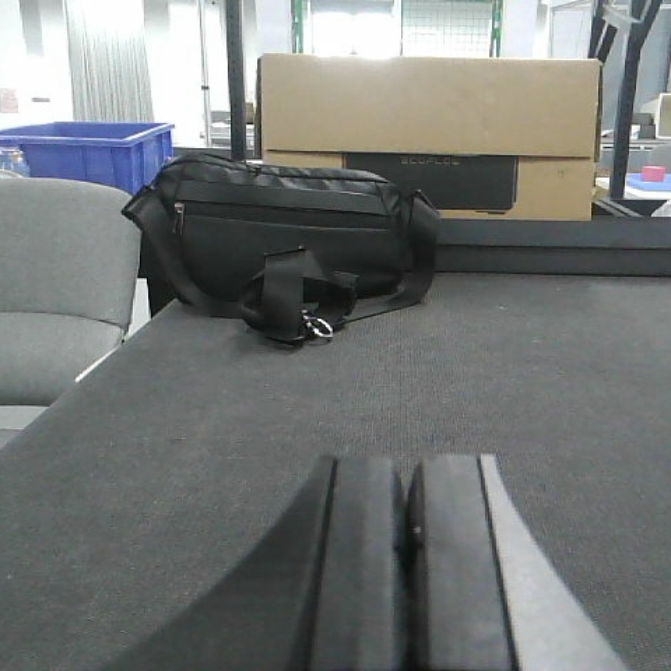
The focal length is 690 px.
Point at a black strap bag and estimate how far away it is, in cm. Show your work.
Location: (236, 229)
Endpoints: (147, 238), (432, 268)
Apparent span = sqrt((432 - 147)^2 + (268 - 238)^2) = 287 px
Real span: about 32.2 cm
Depth = focal length * real span / apparent span = 690 * 32.2 / 287 = 77.4 cm
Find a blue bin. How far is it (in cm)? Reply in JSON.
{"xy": [116, 154], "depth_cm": 143.3}
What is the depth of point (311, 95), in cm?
90.5
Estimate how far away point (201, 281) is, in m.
0.788
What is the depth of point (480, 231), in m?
0.924
